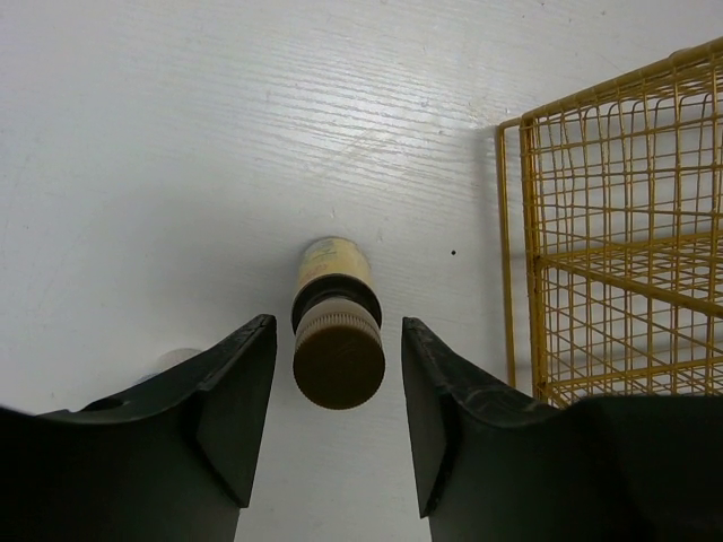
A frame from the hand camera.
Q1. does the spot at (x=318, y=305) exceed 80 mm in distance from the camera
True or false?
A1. true

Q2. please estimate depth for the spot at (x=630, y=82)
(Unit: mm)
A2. 151

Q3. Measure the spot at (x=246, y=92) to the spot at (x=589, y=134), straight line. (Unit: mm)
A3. 208

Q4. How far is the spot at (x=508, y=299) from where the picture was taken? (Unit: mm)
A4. 289

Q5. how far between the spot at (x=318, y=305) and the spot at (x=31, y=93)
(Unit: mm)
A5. 232

